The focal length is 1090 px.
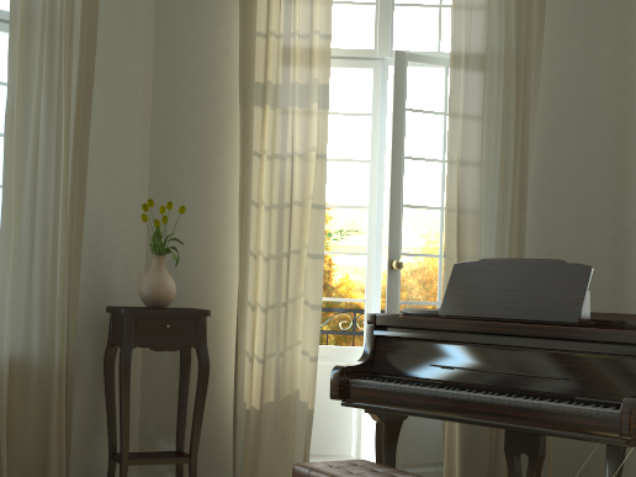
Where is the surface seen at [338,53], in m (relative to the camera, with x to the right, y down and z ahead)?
(0.13, -1.15, 6.85)

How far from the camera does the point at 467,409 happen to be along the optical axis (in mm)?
4640

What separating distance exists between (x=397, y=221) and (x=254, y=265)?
91 centimetres

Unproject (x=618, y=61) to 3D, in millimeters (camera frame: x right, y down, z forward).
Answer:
(1787, -1058, 6616)

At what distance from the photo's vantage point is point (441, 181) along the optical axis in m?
6.71

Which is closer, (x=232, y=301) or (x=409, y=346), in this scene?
(x=409, y=346)

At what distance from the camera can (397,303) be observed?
256 inches

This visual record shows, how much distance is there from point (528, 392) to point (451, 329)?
0.48m

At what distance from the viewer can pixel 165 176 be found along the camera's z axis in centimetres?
647

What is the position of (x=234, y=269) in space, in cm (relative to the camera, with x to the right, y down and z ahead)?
(-49, 18, 647)

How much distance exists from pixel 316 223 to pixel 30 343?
5.75 ft

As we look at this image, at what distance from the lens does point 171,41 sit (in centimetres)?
650

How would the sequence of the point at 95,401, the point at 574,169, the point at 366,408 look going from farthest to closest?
the point at 574,169 > the point at 95,401 > the point at 366,408

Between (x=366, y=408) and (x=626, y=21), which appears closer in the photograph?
(x=366, y=408)

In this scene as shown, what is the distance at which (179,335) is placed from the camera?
19.7 ft

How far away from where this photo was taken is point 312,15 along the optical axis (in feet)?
20.9

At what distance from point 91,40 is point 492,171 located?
2.40m

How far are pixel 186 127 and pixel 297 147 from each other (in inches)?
27.1

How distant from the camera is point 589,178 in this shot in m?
6.58

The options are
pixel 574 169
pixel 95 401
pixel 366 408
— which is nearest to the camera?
pixel 366 408

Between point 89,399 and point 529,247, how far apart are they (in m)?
2.72

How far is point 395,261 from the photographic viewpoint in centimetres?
645

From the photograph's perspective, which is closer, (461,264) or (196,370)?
(461,264)
